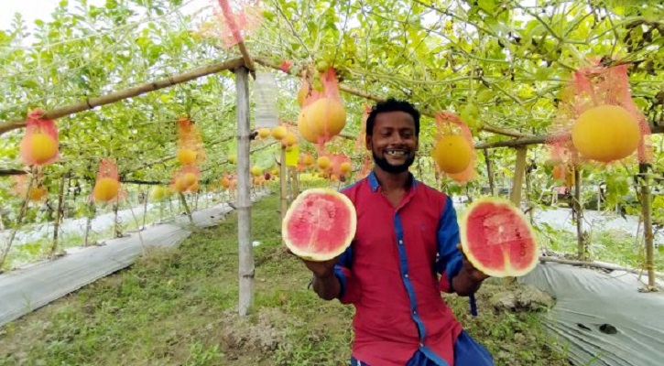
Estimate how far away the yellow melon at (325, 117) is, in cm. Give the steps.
Opposite edges: (306, 115), (346, 115)
Physical span ≈ 19.1 cm
Span in pixels = 346 − 306 = 40 px
Focal length ≈ 390 px
Depth = focal length × physical span ÷ span in pixels = 390 × 19.1 ÷ 40 = 186.2 cm
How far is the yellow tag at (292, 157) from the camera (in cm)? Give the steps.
Opposite edges: (294, 145), (294, 166)
Physical span ≈ 27.5 cm
Span in pixels = 166 − 145 = 21 px
Depth = focal length × physical span ÷ span in pixels = 390 × 27.5 ÷ 21 = 510.7 cm
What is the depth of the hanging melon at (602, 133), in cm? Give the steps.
Opposite edges: (570, 133), (641, 133)
Physical span ≈ 22.8 cm
Span in pixels = 641 − 570 = 71 px
Depth = focal length × physical span ÷ span in pixels = 390 × 22.8 ÷ 71 = 125.2 cm
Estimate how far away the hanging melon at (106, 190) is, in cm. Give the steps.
Opposite edges: (93, 189), (119, 189)
Physical span ≈ 27.5 cm
Span in pixels = 119 − 93 = 26 px
Depth = focal length × physical span ÷ span in pixels = 390 × 27.5 ÷ 26 = 412.5 cm
